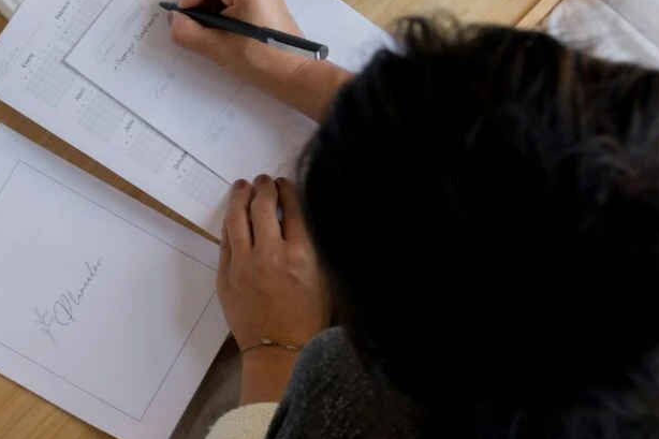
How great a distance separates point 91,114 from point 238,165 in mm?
127

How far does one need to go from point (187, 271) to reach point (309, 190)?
0.40m

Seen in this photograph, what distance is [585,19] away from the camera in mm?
876

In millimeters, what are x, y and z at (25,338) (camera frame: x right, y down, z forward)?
(-246, 95, 767)

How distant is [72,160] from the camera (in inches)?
30.4

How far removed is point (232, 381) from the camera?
0.86 m

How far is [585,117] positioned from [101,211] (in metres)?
0.49

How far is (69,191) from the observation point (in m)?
0.77

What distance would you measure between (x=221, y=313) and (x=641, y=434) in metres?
0.46

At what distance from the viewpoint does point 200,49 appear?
757 mm

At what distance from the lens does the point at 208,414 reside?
86 cm

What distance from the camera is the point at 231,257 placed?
763 mm

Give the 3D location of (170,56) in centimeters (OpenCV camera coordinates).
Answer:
(-13, -14, 77)

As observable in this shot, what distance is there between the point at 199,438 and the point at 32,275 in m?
0.21

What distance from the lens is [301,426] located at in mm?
613

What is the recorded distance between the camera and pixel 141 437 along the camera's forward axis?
0.78 metres

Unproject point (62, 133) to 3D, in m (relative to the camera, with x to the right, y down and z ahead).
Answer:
(-0.22, -0.07, 0.76)
